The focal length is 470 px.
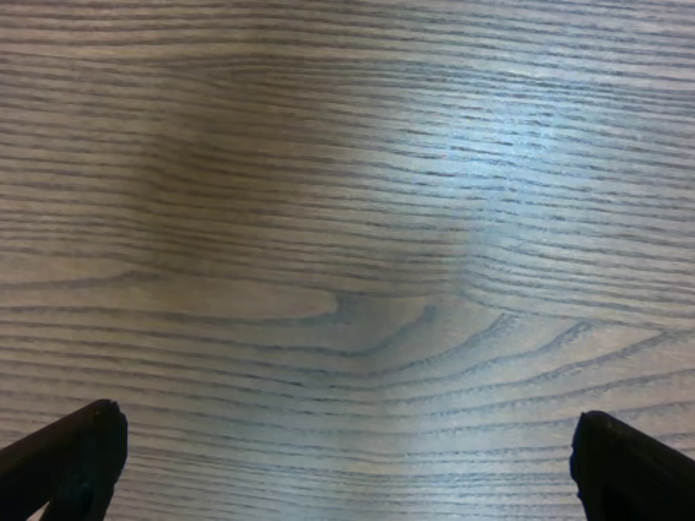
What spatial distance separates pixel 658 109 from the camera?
6.63 inches

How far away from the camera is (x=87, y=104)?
179 millimetres

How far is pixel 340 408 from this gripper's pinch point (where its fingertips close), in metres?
0.110

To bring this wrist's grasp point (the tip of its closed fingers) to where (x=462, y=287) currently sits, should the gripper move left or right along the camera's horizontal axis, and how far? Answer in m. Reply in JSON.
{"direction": "right", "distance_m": 0.046}

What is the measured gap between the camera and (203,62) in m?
0.173

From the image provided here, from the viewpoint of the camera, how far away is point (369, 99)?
0.568ft

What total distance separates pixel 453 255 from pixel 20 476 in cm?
15.0

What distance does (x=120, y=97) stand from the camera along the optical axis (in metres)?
0.178

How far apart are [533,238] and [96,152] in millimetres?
173

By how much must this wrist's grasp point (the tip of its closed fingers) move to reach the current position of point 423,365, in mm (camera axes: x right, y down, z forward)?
(31, 10, 99)

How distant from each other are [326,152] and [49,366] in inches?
5.97

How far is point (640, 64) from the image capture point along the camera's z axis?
165 millimetres

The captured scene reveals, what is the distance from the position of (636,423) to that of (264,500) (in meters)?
0.166

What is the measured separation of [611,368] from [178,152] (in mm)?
193

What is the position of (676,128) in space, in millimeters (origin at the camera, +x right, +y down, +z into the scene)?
(121, -48, 169)

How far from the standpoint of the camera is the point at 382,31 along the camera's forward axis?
0.168 metres

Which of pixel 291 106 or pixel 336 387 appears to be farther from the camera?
pixel 336 387

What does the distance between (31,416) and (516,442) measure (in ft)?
0.703

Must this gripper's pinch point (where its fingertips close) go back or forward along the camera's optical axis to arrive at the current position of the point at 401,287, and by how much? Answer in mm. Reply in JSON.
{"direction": "forward", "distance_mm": 93}

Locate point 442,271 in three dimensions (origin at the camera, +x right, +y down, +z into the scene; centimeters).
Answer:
(3.7, 0.4, 18.6)

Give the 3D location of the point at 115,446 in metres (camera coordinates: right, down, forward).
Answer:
(-0.046, 0.037, 0.092)

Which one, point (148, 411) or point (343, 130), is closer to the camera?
point (343, 130)

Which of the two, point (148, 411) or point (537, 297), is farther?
point (148, 411)

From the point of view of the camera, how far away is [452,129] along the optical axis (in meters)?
0.174

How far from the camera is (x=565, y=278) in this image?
18.4 centimetres
